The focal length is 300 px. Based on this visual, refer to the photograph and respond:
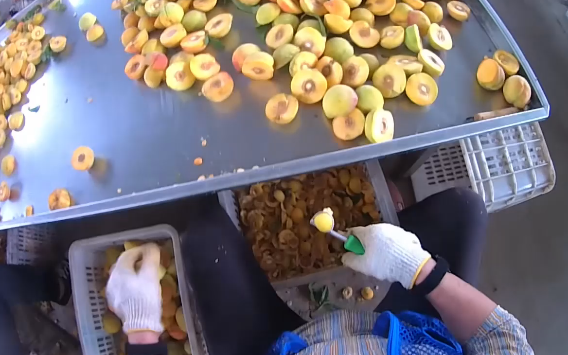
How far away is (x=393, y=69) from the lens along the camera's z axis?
19.49 inches

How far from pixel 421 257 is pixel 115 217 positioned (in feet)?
3.052

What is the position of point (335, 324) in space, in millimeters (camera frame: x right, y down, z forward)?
(83, 224, 413)

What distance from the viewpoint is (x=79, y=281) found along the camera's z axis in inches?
24.94

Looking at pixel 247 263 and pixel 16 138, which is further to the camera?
pixel 16 138

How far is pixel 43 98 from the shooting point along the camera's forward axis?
0.663 metres

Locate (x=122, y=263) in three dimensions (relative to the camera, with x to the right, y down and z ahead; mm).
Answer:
(-245, 136, 398)

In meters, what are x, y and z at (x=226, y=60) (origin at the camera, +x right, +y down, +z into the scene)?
(-0.124, -0.257, 0.612)

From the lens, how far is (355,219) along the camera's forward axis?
678 millimetres

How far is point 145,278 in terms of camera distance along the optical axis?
37.7 cm

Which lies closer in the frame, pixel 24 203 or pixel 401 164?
pixel 24 203

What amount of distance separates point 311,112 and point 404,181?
1.591 feet

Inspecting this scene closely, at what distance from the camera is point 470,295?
326mm

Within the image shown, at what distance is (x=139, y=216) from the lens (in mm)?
889

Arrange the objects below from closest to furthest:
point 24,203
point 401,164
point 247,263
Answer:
point 247,263
point 24,203
point 401,164

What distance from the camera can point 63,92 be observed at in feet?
2.140

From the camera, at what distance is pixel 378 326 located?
1.231ft

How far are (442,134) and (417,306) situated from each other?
31.2 centimetres

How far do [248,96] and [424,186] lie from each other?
2.019 ft

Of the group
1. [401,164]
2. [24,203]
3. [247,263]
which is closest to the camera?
[247,263]

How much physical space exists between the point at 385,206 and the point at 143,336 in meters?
0.521

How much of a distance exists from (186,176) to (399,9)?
1.906 feet
